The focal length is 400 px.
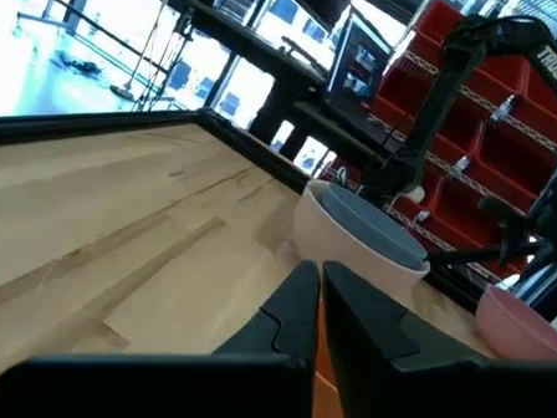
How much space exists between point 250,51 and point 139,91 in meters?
2.321

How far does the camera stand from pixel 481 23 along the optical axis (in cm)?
66.5

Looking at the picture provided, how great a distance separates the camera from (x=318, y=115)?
3.531 feet

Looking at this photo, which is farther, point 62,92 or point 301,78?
point 62,92

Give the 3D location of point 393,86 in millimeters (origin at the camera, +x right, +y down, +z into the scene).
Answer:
(521, -555, 1824)

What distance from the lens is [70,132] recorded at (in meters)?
0.493

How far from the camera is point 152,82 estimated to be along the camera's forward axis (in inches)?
123.81

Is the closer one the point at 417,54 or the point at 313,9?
the point at 313,9

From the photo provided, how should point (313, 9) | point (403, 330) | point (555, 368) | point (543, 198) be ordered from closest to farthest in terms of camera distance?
point (555, 368) → point (403, 330) → point (543, 198) → point (313, 9)

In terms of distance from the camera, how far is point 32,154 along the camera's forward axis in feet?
1.366

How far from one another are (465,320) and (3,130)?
707 millimetres

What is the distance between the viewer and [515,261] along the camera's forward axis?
65.1 centimetres

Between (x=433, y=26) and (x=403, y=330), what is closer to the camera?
(x=403, y=330)

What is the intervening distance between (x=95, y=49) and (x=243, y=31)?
2614 mm

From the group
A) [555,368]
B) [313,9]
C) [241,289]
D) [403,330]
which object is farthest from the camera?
[313,9]

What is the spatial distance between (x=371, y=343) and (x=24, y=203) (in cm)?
37.2

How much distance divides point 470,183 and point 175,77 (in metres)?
2.439

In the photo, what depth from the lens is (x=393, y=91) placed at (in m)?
1.828

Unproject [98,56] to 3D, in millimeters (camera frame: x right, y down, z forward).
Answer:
(-1433, -1214, 3171)

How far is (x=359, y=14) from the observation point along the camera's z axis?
1.101 meters

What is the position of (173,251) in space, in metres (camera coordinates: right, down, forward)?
(-0.106, 0.043, 0.404)

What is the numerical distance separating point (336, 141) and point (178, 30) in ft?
1.852

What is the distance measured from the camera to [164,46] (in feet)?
9.994
